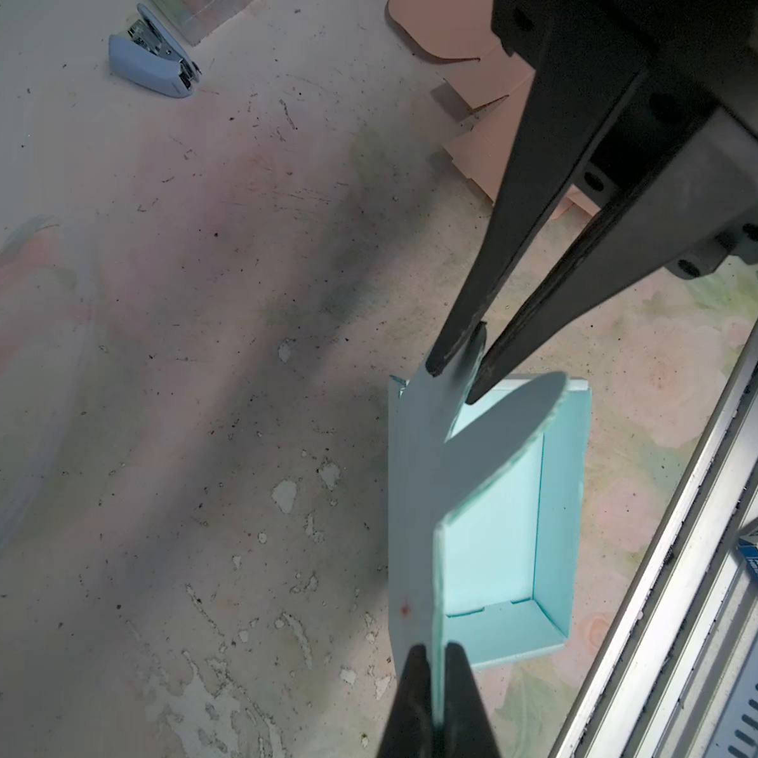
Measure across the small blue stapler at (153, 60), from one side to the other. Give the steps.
True span ≈ 4.6 cm
Edge pixels: (135, 83), (174, 37)
Apparent span = √((174 − 135)² + (83 − 37)²) = 60 px
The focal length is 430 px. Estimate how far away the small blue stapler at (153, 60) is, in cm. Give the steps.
Distance = focal length × true span / apparent span = 430 × 4.6 / 60 = 33.0 cm
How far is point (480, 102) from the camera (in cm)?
35.9
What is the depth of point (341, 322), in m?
0.334
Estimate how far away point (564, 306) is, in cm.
10.3
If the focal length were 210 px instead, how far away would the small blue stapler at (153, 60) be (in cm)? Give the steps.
Distance = focal length × true span / apparent span = 210 × 4.6 / 60 = 16.1 cm
